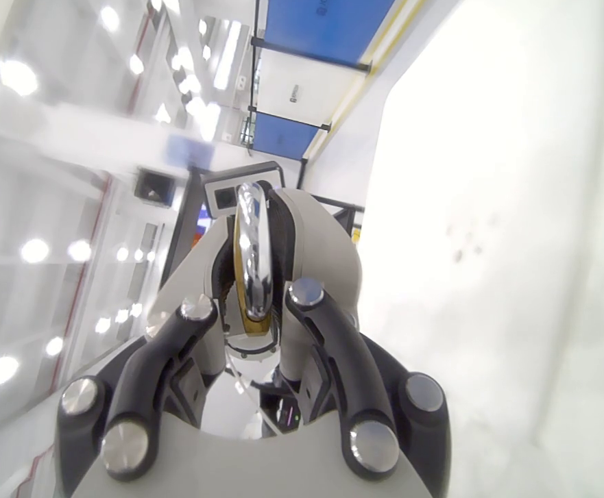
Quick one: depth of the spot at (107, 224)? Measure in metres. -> 4.14 metres.
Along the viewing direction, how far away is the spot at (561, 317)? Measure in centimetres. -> 21 centimetres.
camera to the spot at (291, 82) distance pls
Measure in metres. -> 3.53 metres.
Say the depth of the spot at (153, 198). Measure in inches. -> 155 inches.
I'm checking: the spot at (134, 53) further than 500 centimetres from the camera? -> No.
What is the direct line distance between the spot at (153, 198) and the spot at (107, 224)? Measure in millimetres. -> 837 millimetres.
